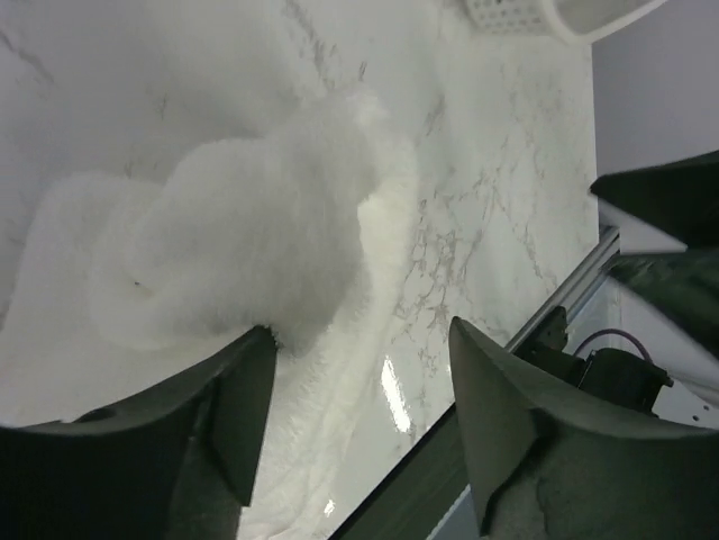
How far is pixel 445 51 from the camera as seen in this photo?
14.85 inches

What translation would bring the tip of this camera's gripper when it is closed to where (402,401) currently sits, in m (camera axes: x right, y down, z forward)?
(0.037, 0.107, 0.279)

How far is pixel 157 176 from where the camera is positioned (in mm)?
245

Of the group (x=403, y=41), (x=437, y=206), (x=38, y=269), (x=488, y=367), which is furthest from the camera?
(x=437, y=206)

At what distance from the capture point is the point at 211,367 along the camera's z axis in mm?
99

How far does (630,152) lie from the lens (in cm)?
63.8

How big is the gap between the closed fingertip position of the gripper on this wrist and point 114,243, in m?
0.162

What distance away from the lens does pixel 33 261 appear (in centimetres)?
21.5

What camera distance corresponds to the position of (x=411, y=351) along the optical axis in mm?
423

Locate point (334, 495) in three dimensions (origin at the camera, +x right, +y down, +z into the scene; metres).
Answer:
(-0.028, 0.198, 0.389)

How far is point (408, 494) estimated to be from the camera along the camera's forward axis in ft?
1.503

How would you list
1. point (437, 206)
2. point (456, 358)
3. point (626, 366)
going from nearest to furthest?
point (456, 358), point (437, 206), point (626, 366)

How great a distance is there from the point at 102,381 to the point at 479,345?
22.6cm

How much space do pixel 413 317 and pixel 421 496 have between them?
0.685 feet

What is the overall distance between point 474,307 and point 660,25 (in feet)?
1.402

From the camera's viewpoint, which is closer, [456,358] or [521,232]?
[456,358]

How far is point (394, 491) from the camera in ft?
1.452

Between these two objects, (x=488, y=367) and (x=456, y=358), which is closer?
(x=488, y=367)

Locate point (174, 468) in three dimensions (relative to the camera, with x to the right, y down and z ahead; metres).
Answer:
(-0.029, 0.030, 0.066)

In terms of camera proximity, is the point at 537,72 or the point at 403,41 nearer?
the point at 403,41

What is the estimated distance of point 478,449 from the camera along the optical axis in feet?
0.339

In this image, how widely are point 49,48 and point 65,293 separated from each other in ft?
0.386

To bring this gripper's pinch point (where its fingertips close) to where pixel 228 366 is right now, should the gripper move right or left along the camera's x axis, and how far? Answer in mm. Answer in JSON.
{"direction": "left", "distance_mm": 29}

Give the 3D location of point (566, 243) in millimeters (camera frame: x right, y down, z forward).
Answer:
(276, -39, 602)

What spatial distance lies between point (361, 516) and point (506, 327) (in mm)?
269

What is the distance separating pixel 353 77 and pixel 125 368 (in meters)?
0.246

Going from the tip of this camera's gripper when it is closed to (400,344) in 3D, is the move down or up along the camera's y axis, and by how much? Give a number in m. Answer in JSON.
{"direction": "down", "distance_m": 0.049}
